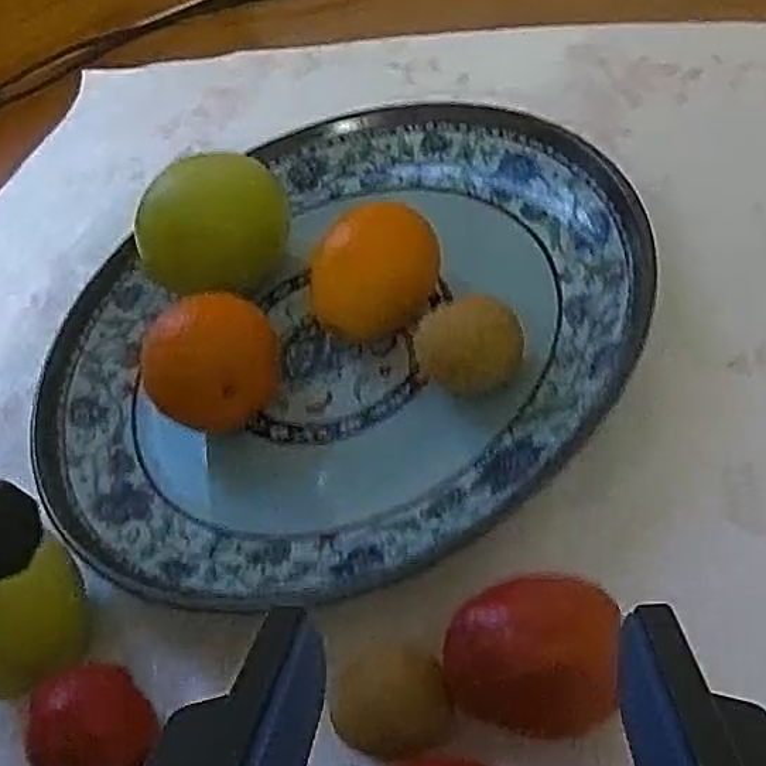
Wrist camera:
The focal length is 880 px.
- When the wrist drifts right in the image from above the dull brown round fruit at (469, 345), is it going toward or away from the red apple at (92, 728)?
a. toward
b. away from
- b
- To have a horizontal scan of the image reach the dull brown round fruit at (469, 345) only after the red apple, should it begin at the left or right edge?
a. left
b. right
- a
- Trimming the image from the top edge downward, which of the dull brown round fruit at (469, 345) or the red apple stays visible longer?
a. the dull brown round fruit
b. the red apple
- b
